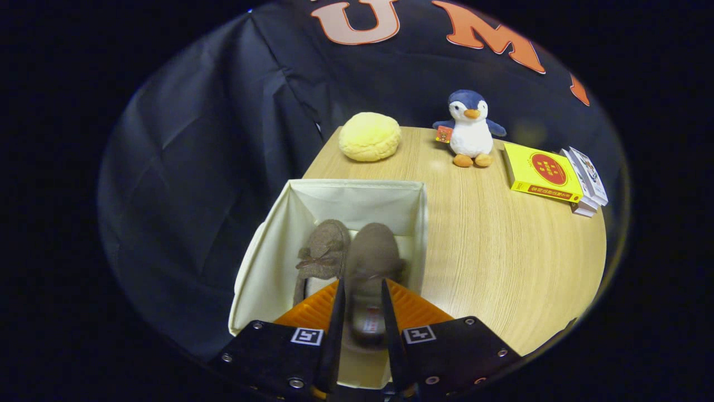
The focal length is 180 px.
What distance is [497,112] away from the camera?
0.422 m

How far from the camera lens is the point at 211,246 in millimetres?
517

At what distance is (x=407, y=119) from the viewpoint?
0.667 m

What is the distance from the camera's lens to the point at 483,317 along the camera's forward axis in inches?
8.59

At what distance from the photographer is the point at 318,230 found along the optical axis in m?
0.318

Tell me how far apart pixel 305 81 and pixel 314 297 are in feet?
3.095

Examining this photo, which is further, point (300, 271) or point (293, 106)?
point (293, 106)

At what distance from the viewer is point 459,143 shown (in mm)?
398

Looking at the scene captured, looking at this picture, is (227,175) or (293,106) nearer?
(227,175)

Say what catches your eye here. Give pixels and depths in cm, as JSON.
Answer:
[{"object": "wooden tabletop", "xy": [502, 268], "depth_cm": 26.5}, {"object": "open storage box", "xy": [268, 262], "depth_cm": 21.5}]

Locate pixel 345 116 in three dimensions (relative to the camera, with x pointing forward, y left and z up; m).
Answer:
(0.809, 0.087, 0.529)

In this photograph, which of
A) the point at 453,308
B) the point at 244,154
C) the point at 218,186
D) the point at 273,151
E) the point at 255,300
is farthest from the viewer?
the point at 273,151

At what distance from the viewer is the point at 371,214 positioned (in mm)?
282

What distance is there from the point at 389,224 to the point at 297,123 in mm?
805

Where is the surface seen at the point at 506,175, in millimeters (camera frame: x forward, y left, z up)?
(385, -397, 106)

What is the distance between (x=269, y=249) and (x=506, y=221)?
460mm

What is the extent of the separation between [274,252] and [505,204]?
0.485 metres

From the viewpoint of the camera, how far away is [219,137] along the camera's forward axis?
50.3 centimetres
